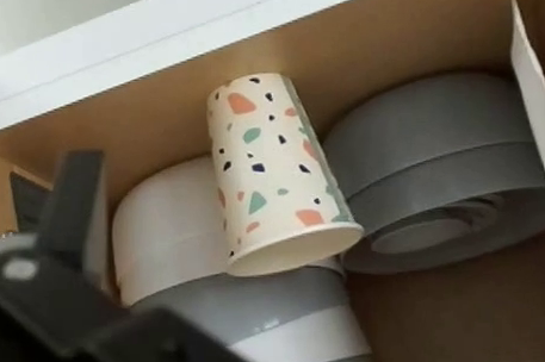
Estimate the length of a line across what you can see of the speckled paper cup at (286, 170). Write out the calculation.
Real size: about 6.9 cm
Opposite edges: (216, 180), (329, 165)
Size in the image = sqrt((329 - 216)^2 + (180 - 165)^2) = 114 px
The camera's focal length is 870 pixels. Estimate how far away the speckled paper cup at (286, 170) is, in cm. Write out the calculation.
Distance = focal length * real size / size in the image = 870 * 6.9 / 114 = 52.7 cm
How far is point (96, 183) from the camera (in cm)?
14.5
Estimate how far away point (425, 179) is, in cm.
57.5
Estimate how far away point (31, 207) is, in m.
0.593
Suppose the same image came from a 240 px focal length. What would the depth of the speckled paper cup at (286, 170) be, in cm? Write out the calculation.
Distance = focal length * real size / size in the image = 240 * 6.9 / 114 = 14.5 cm
